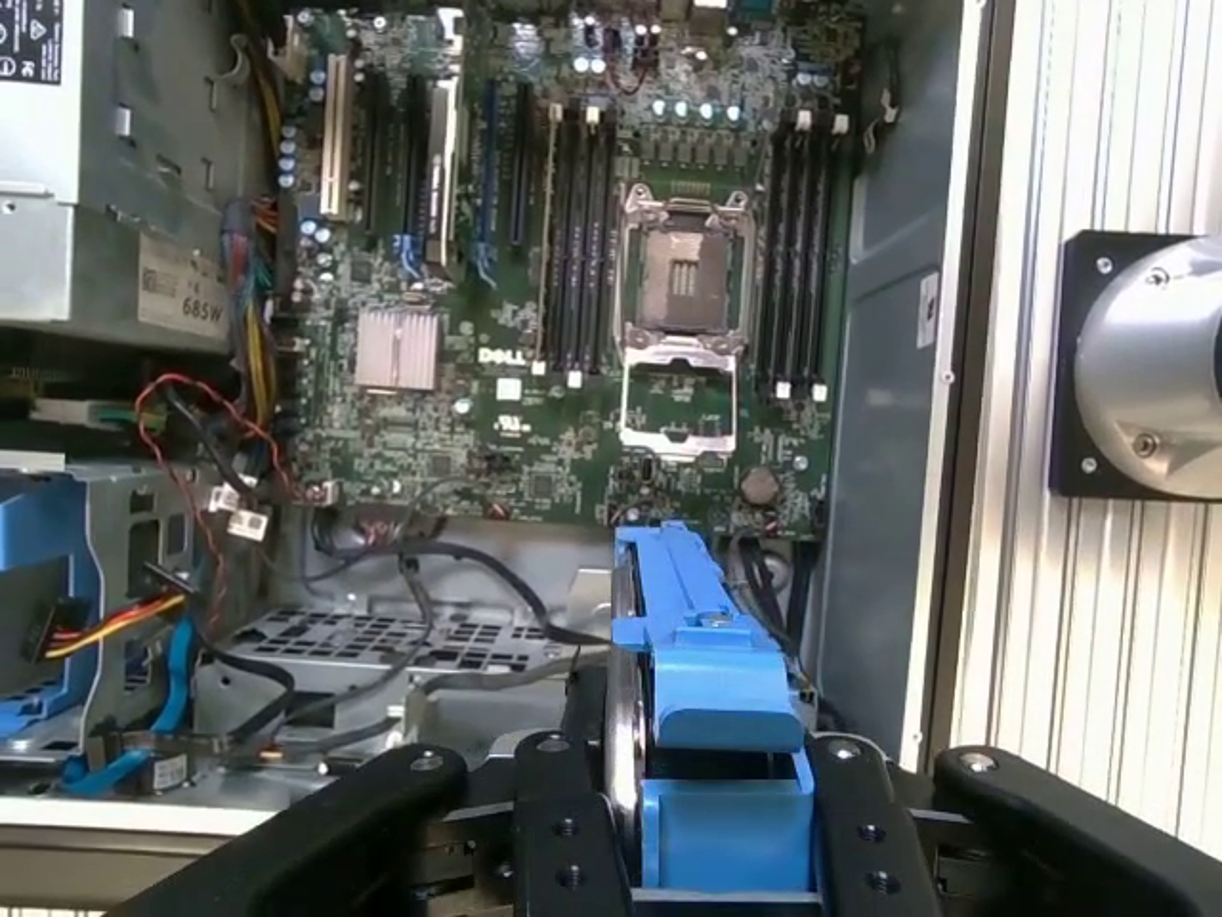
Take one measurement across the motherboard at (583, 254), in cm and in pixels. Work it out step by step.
True size ~ 31.9 cm
Edges: (283, 234), (845, 272)
Size in pixels = sqrt((845 - 283)**2 + (272 - 234)**2) = 563 px
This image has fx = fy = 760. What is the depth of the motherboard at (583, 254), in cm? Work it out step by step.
Distance from the camera = focal length * true size / size in pixels = 760 * 31.9 / 563 = 43.1 cm
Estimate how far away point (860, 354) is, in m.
0.408
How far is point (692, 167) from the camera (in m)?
0.429
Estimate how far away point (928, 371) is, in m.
0.314
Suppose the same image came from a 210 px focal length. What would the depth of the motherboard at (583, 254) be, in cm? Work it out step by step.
Distance from the camera = focal length * true size / size in pixels = 210 * 31.9 / 563 = 11.9 cm
